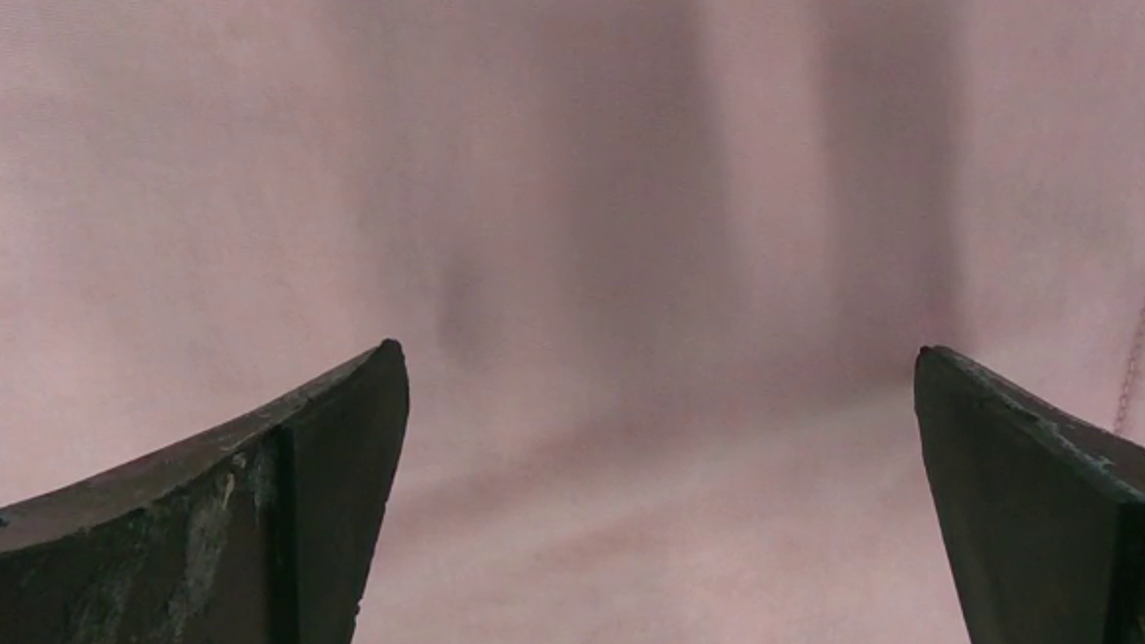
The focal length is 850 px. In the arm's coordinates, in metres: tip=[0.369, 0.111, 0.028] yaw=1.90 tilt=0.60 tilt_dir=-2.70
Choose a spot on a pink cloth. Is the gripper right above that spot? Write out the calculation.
Pink cloth: pixel (660, 87)
Going straight down, the gripper lands at: (664, 339)
Error right in the picture ≈ 0.000 m
Error up in the picture ≈ 0.046 m
Picture right, in the arm's axes = (cos(yaw), sin(yaw)) = (cos(1.90), sin(1.90)) = (-0.323, 0.946)
Picture up, in the arm's axes = (-sin(yaw), cos(yaw)) = (-0.946, -0.323)
Move = error right × picture right + error up × picture up = 0.000 × (-0.323, 0.946) + 0.046 × (-0.946, -0.323) = (-0.044, -0.015) m
Goal = tip + move = (0.369, 0.111) + (-0.044, -0.015) = (0.325, 0.096) m
Length of the move = √((-0.044)² + (-0.015)²) = 0.046 m
Lined up (within 0.02 m)? 0.046 ≥ 0.02, so no
